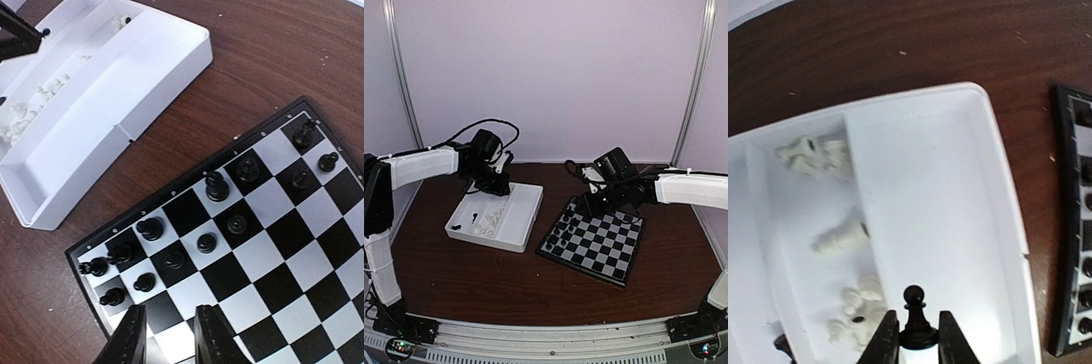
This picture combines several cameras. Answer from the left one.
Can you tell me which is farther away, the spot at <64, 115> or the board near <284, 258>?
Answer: the spot at <64, 115>
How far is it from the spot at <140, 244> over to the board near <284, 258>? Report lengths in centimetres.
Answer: 12.2 centimetres
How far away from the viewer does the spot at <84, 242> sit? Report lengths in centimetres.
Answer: 22.7 centimetres
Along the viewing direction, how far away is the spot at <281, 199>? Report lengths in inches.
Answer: 7.9 inches
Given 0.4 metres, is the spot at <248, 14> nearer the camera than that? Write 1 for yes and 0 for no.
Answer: 1
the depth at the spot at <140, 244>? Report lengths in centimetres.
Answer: 21.7 centimetres
